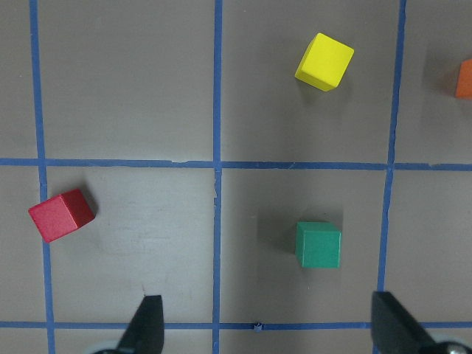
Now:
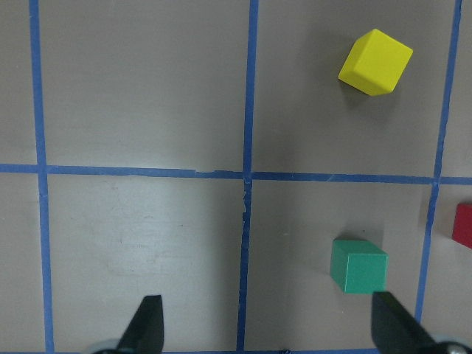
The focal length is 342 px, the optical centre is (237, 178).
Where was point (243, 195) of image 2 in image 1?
[213, 182]
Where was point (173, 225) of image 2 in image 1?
[154, 209]
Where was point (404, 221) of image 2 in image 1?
[362, 204]
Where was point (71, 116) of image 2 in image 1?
[65, 116]
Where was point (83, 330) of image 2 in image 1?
[78, 302]
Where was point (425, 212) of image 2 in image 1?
[382, 196]
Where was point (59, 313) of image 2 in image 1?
[57, 287]
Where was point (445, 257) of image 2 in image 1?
[403, 237]
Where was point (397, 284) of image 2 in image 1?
[359, 262]
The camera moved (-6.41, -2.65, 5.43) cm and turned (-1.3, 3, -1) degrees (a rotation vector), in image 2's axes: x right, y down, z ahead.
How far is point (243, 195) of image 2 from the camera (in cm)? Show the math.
Match in image 1: (213, 182)
Lens distortion: small
Corrected for the turn = (213, 182) rotated by (1.3, -3, 1) degrees = (195, 174)
Parallax in x = 195 - 243 = -48 px
Pixels from centre = 195 - 237 = -42 px
Depth = (focal length * move right - pixels from centre * move ahead) / parallax = (342 * (-6.41) - (-42) * 5.43) / (-48) = (-2192.22 - (-228.06)) / (-48) = -1964.16 / (-48) = 40.9 cm
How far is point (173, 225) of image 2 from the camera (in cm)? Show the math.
Match in image 1: (154, 209)
Lens distortion: small
Corrected for the turn = (154, 209) rotated by (1.3, -3, 1) degrees = (134, 200)
Parallax in x = 134 - 173 = -39 px
Pixels from centre = 134 - 237 = -103 px
Depth = (focal length * move right - pixels from centre * move ahead) / parallax = (342 * (-6.41) - (-103) * 5.43) / (-39) = (-2192.22 - (-559.29)) / (-39) = -1632.93 / (-39) = 41.9 cm
